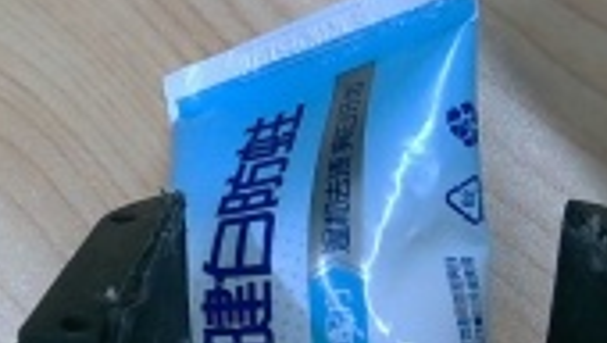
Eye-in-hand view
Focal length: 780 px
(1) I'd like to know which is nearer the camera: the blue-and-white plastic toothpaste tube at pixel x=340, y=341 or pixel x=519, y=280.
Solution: the blue-and-white plastic toothpaste tube at pixel x=340, y=341
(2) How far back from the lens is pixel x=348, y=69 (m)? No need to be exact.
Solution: Around 0.12 m.
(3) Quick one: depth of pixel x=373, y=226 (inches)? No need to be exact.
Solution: About 4 in.
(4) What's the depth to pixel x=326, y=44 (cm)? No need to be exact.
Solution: I'd say 12 cm.
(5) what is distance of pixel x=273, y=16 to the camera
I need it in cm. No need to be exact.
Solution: The depth is 15 cm.
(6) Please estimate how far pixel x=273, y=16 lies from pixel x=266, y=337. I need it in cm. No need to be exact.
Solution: It's about 7 cm.
